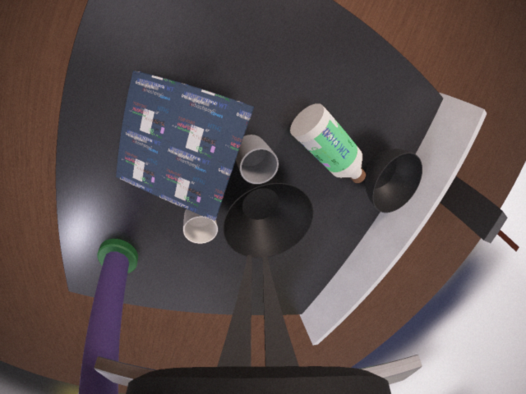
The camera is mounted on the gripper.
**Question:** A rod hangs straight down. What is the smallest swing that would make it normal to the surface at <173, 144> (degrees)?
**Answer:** 25°

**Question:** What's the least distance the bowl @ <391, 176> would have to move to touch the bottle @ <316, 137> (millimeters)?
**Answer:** 12 mm

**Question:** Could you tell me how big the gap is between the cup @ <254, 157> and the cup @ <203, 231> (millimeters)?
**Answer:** 96 mm

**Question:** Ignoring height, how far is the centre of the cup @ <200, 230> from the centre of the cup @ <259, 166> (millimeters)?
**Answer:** 156 mm

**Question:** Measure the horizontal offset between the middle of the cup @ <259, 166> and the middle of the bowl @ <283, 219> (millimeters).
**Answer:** 115 mm

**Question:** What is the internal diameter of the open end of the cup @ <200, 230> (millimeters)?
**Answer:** 58 mm

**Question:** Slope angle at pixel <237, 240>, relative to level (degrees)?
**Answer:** 57°

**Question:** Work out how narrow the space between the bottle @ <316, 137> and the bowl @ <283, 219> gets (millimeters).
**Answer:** 60 mm

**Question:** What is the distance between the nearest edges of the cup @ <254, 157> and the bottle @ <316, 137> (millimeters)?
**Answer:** 41 mm

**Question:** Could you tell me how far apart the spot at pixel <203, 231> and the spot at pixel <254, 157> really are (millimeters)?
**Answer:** 172 mm

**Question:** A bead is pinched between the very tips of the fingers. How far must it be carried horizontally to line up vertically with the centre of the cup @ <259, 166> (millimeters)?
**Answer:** 90 mm

